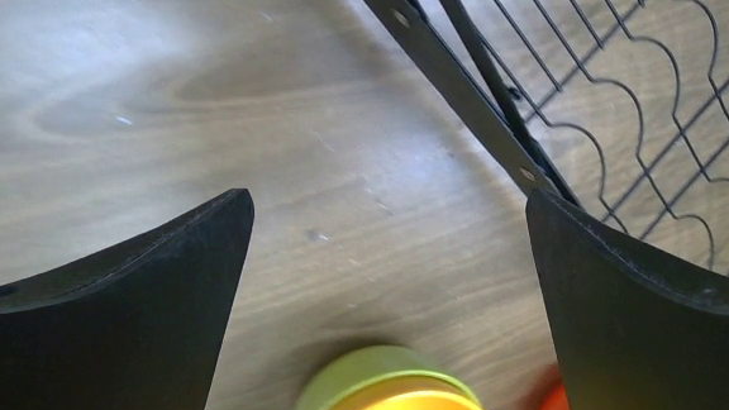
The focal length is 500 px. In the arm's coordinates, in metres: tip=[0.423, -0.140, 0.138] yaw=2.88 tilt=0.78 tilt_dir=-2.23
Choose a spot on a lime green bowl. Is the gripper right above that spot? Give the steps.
Lime green bowl: pixel (361, 368)
Where the gripper would land: (315, 137)
Gap right in the image ≈ 0.014 m
Gap up in the image ≈ -0.116 m
Image right, in the arm's axes = (cos(yaw), sin(yaw)) = (cos(2.88), sin(2.88)) = (-0.966, 0.259)
Image up, in the arm's axes = (-sin(yaw), cos(yaw)) = (-0.259, -0.966)
Move = gap right × image right + gap up × image up = 0.014 × (-0.966, 0.259) + (-0.116) × (-0.259, -0.966) = (0.017, 0.116) m
Goal = tip + move = (0.423, -0.140) + (0.017, 0.116) = (0.440, -0.024) m
Length of the move = √(0.017² + 0.116²) = 0.117 m
Lined up (within 0.02 m)? 0.117 ≥ 0.02, so no
